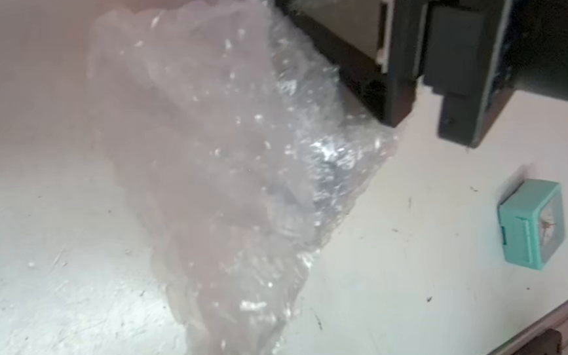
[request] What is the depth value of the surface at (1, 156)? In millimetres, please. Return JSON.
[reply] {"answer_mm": 167}
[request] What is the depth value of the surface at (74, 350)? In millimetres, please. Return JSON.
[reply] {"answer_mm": 196}
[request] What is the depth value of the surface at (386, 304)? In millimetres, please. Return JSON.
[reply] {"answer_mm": 341}
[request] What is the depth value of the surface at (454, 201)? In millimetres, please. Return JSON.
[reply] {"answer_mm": 387}
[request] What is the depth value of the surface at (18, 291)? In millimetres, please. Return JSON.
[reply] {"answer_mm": 177}
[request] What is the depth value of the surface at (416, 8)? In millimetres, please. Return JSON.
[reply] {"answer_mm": 142}
